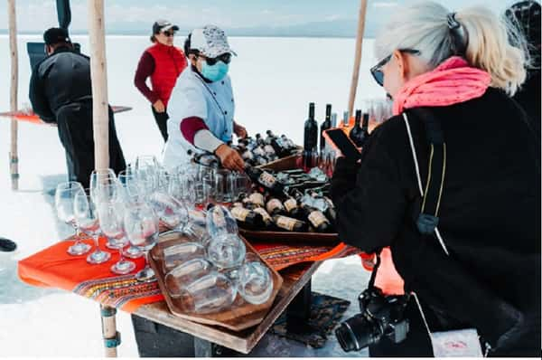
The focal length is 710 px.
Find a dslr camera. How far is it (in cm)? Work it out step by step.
Location: (374, 320)
Endpoints: (339, 343), (408, 298)
Apparent size = √((408 - 339)² + (343 - 298)²) = 82 px
Real size ≈ 21.2 cm
Depth = focal length × real size / apparent size = 710 × 21.2 / 82 = 183.6 cm
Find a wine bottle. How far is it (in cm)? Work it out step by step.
Location: (310, 138)
Endpoints: (307, 168), (313, 102)
Apparent size = √((313 - 307)² + (168 - 102)²) = 66 px
Real size ≈ 27.5 cm
Depth = focal length × real size / apparent size = 710 × 27.5 / 66 = 295.8 cm
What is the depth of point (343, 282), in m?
3.369
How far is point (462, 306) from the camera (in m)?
1.704
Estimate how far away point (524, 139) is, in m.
1.655
